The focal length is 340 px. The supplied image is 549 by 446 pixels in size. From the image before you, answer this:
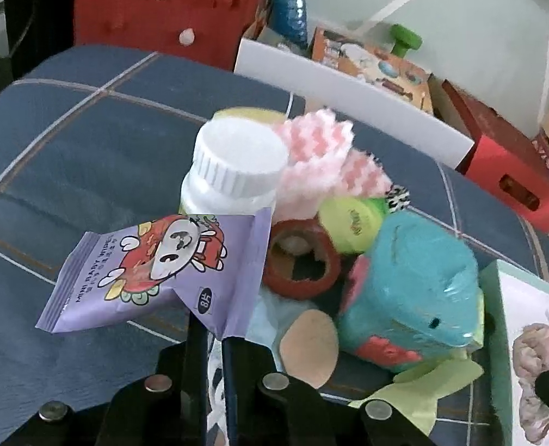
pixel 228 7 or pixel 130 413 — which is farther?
pixel 228 7

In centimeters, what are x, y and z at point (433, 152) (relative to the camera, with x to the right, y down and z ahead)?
(26.6, -11.4, 50.1)

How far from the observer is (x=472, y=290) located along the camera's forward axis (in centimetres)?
18.4

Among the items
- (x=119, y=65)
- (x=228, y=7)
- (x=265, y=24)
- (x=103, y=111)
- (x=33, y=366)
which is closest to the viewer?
(x=33, y=366)

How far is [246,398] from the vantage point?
73 mm

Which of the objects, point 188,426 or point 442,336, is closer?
point 188,426

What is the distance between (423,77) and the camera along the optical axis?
56.7cm

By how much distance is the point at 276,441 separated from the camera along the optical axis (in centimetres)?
6.3

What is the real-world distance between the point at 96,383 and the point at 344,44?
62.2 centimetres

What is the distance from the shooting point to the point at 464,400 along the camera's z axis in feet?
0.747

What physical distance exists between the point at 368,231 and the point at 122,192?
19.4cm

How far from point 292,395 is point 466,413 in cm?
25.5

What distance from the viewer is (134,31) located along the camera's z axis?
1.431 feet

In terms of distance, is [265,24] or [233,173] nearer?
[233,173]

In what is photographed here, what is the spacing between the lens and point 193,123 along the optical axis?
31.9cm

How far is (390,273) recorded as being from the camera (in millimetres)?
176

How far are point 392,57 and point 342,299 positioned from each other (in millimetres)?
530

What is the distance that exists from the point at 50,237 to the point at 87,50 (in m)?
0.332

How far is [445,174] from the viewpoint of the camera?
444 mm

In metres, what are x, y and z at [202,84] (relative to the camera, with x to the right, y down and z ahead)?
(-0.083, -0.172, 0.381)

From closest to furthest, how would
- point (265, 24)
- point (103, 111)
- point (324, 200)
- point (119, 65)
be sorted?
point (324, 200), point (103, 111), point (119, 65), point (265, 24)

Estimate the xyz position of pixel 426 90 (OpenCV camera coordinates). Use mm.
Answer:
(296, -245, 551)

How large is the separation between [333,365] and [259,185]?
0.413 ft
